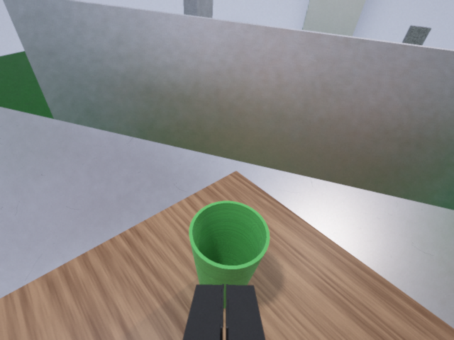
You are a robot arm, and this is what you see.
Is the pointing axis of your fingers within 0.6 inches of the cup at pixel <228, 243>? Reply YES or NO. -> NO
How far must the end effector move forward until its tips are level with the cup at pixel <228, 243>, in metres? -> approximately 0.163 metres
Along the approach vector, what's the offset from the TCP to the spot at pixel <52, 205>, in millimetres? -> approximately 249 millimetres
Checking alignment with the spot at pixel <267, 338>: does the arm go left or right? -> right
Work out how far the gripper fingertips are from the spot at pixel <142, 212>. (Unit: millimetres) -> approximately 284 millimetres
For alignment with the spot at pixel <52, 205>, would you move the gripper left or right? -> left
